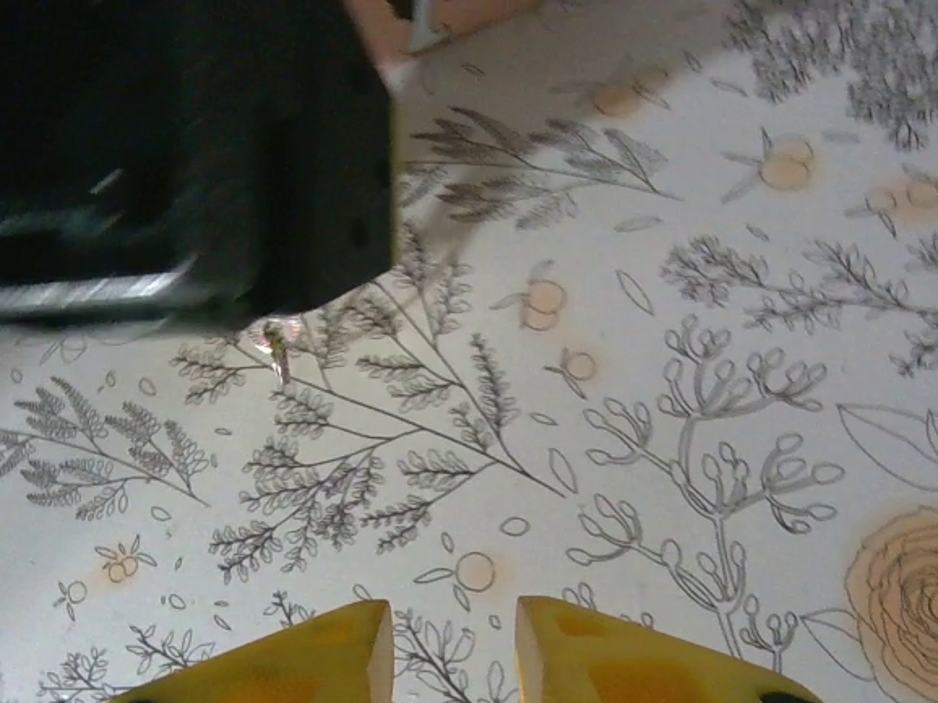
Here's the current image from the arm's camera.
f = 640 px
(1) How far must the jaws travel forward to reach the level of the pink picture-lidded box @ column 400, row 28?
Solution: around 0.142 meters
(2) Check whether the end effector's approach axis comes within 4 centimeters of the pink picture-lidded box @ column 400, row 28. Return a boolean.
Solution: false
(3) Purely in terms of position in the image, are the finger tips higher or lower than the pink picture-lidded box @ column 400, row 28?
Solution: lower
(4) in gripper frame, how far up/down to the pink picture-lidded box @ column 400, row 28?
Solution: up 0.089 meters
